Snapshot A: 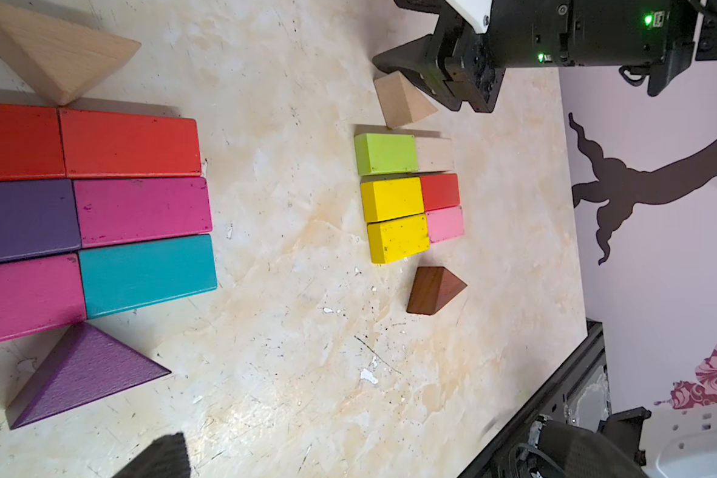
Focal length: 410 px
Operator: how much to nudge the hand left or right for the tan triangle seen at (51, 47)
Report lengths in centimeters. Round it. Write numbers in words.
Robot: left: thirteen centimetres
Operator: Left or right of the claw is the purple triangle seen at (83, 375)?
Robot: left
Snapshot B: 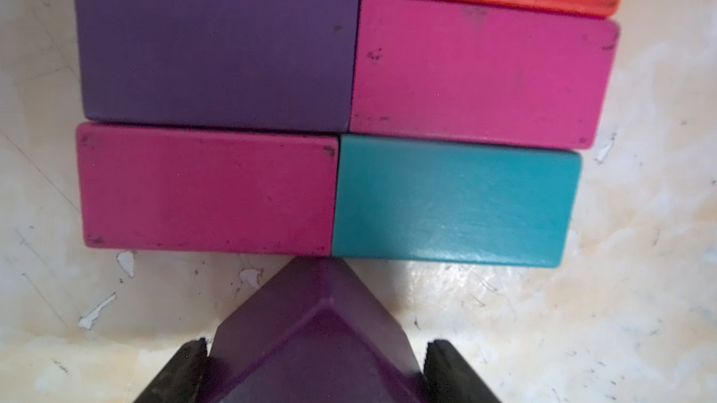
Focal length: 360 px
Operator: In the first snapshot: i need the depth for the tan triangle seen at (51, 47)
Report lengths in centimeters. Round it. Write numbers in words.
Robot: sixteen centimetres
